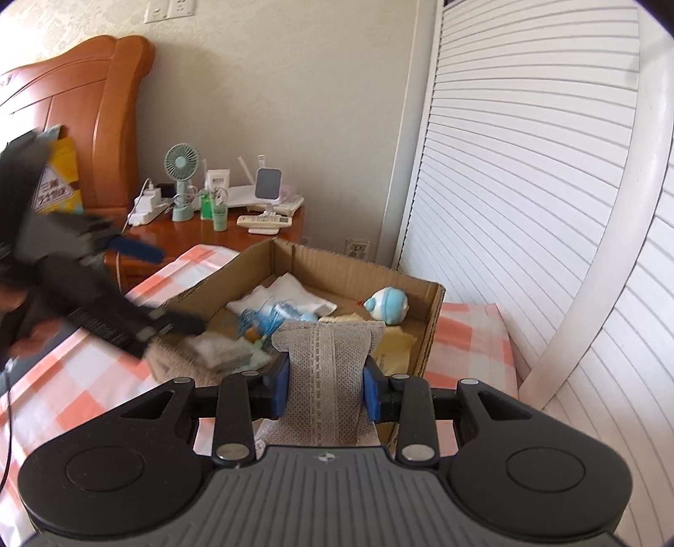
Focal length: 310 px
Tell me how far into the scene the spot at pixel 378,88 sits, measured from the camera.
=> 0.803 meters.
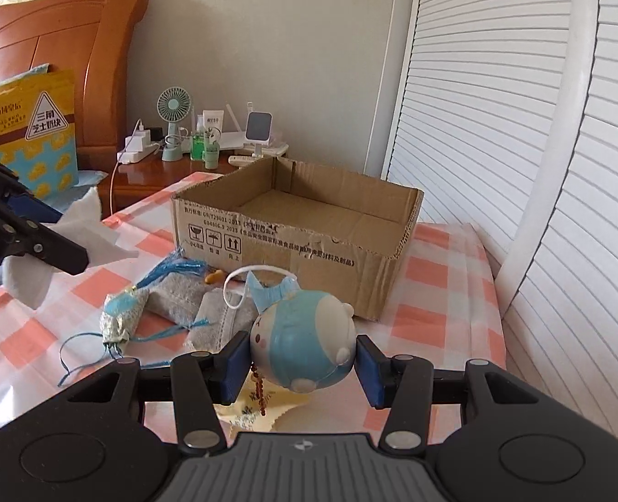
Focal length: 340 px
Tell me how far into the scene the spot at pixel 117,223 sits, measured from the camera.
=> 0.442 meters.
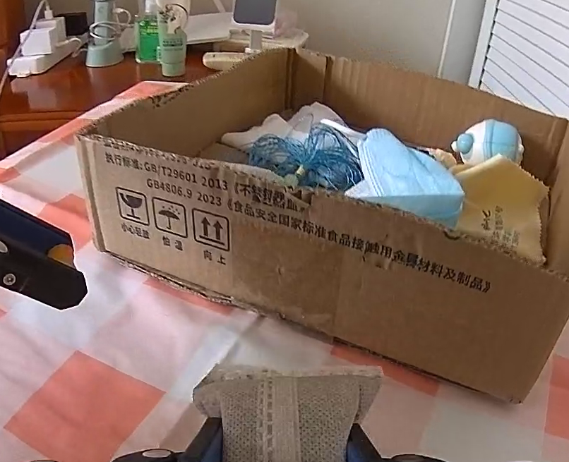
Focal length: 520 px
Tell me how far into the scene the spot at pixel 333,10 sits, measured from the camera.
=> 0.966 meters.
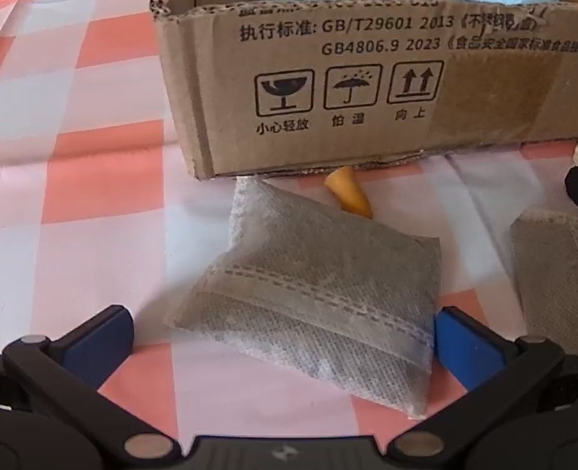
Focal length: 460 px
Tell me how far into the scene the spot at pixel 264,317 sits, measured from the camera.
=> 0.144 meters.
